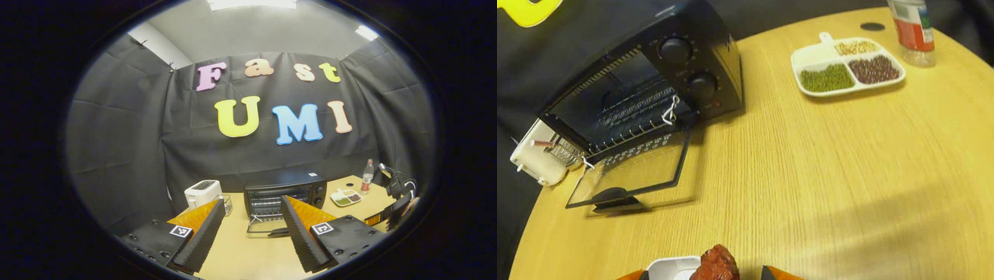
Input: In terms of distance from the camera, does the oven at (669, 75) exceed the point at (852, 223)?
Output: Yes.
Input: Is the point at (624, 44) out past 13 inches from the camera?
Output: No.
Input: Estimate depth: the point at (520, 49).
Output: Approx. 19.2 inches.
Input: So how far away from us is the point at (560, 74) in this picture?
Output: Approx. 23.6 inches.
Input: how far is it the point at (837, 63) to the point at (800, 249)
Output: Approx. 11.2 inches.
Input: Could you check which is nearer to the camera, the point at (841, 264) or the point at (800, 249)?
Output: The point at (841, 264).
